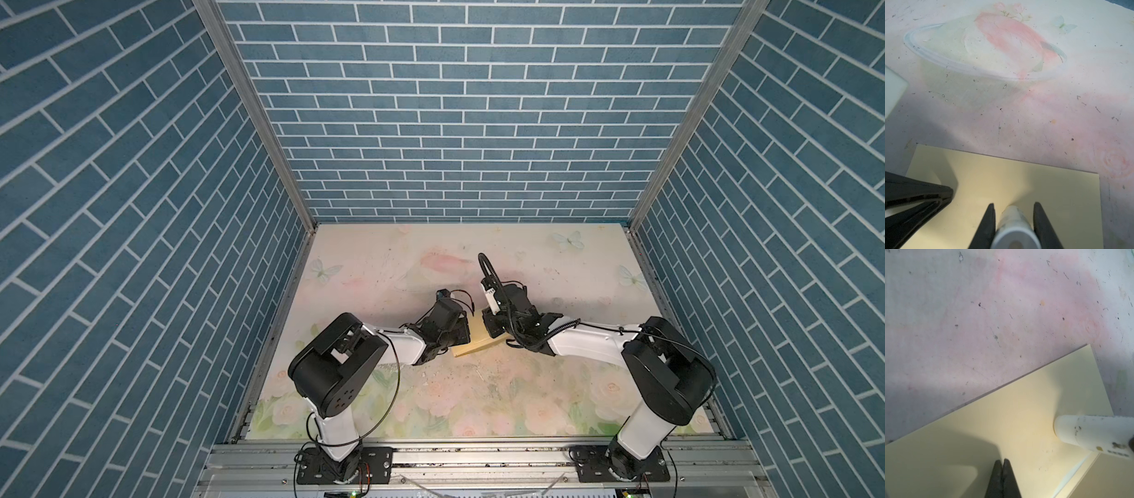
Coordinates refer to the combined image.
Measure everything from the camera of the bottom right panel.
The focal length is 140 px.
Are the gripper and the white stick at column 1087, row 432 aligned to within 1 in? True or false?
false
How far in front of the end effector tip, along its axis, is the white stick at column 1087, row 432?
15 mm
